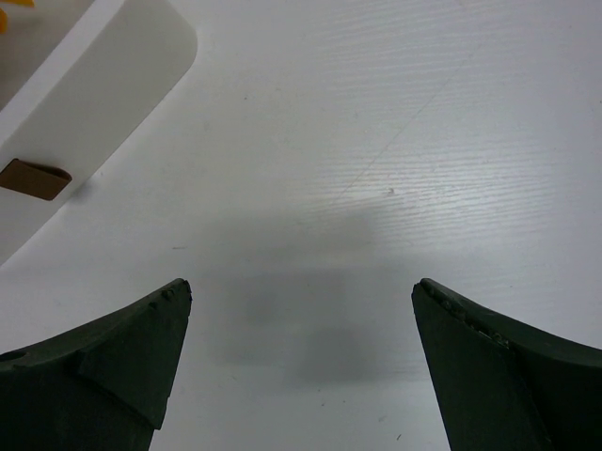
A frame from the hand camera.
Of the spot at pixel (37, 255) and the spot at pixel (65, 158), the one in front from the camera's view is the spot at pixel (65, 158).
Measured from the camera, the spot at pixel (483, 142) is 0.225 m away.
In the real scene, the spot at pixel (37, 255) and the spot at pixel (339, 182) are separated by 0.234 m, point to point.
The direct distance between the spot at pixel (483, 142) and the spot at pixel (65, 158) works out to 0.265 m.
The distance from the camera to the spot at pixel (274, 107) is 0.247 m.
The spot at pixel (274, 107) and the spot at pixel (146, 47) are 0.084 m apart.
